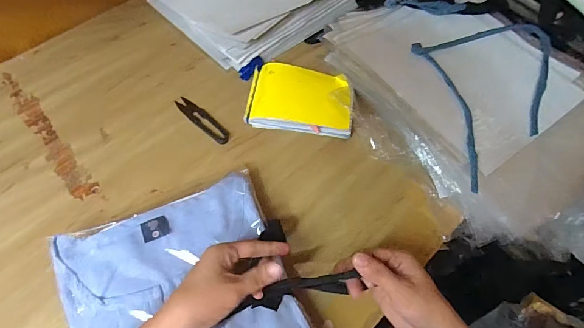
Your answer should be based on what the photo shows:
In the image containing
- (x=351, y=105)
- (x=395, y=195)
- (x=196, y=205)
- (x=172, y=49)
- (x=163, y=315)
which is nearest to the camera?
(x=163, y=315)

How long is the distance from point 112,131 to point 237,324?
12.09 inches

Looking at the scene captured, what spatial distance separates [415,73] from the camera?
1.554 ft

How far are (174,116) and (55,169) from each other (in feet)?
0.521

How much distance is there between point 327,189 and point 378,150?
8.8 cm

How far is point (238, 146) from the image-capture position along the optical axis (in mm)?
465

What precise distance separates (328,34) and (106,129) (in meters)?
0.343

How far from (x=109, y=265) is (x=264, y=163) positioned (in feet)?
0.689

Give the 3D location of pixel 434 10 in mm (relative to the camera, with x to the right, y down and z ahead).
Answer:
(222, -240, 538)

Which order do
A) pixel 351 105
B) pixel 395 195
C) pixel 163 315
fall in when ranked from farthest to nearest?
pixel 351 105, pixel 395 195, pixel 163 315

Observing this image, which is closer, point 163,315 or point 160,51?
point 163,315

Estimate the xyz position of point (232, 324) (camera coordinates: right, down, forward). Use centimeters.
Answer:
(-5.5, 15.1, 32.4)

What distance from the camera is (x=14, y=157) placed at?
0.442 meters

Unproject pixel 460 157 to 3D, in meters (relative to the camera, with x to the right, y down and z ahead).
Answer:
(0.200, -0.008, 0.409)

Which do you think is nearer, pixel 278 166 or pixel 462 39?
pixel 278 166

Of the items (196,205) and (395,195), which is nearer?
(196,205)

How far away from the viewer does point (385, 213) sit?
429mm

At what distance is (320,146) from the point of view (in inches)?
18.69

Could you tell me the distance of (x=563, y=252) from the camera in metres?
0.599

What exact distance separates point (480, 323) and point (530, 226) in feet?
1.099

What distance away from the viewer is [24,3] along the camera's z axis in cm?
50.9

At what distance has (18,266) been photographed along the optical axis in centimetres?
39.0

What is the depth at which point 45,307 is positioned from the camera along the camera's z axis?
1.223 feet
